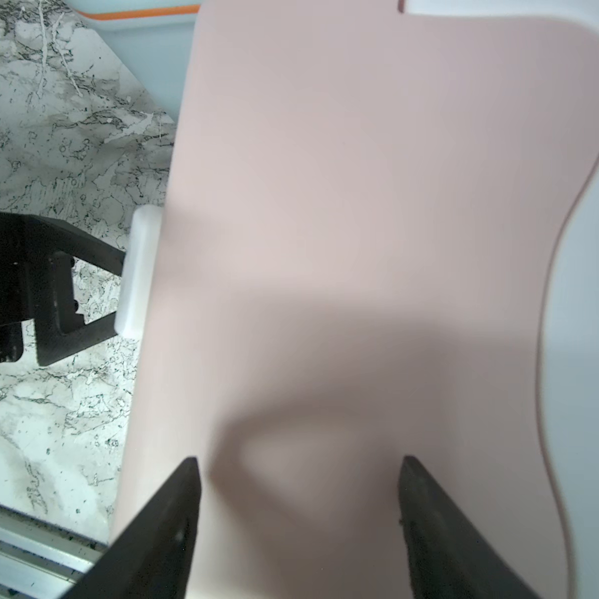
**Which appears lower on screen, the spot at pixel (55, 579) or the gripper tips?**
The spot at pixel (55, 579)

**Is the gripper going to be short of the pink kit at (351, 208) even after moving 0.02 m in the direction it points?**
Yes

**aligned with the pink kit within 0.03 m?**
No

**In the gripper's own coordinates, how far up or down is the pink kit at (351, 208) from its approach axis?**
0.062 m up

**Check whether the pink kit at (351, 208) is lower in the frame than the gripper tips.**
No

